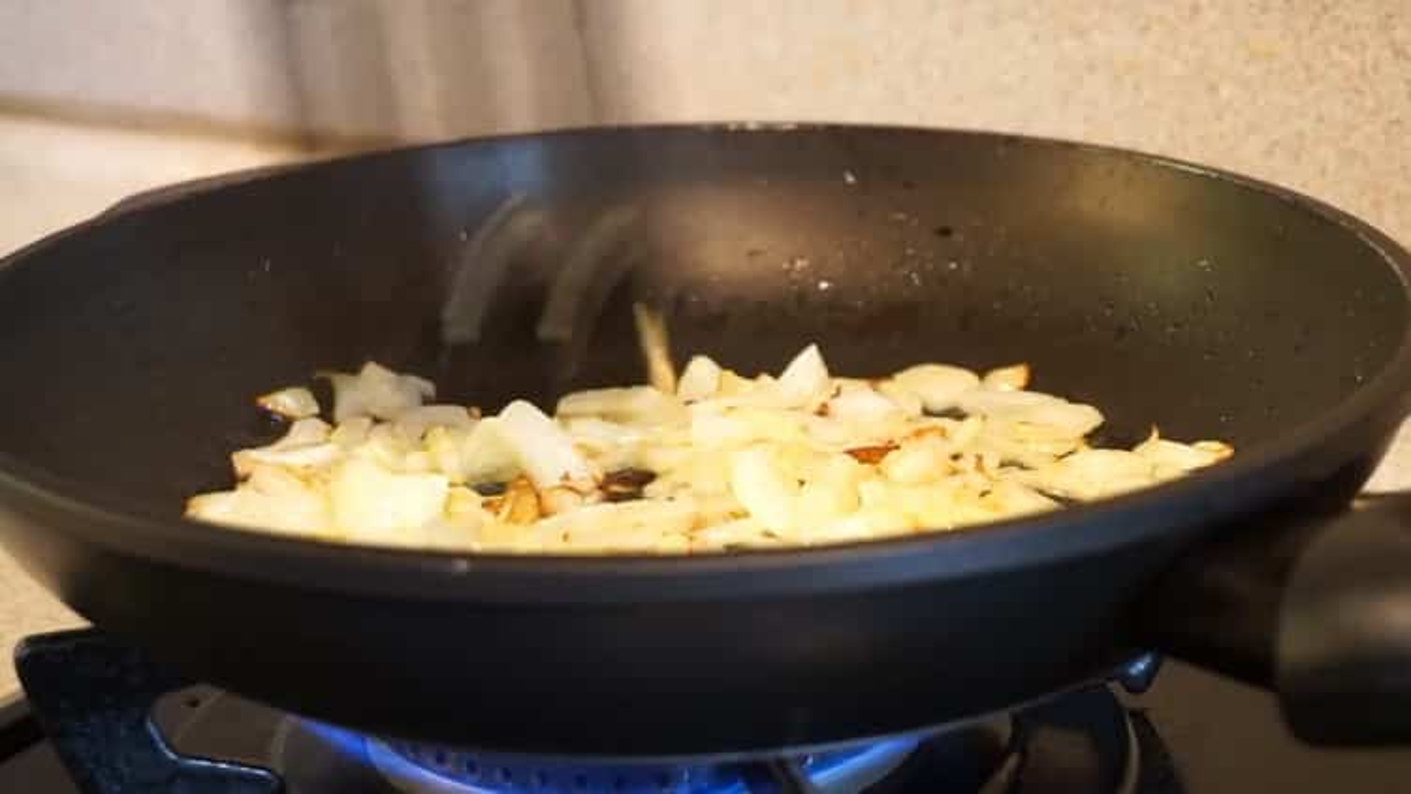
> Work out how far the onion piece at (382, 499) is from the camera's viewpoint.
450 mm
> Where along the depth axis is the spot at pixel (145, 431), counting from the camera?
465 mm
> Determine whether the spot at pixel (540, 650) is positioned farther from the camera than the spot at pixel (828, 518). Yes or no?
no
> Distance of the onion piece at (382, 499) relative to the spot at pixel (828, 518)?
81 mm
> What's the as-the-crow-flies distance from the spot at pixel (798, 392) to the spot at pixel (145, 431)?
130 mm
> From where this photo was taken, how far away is the spot at pixel (798, 392)?
500 mm
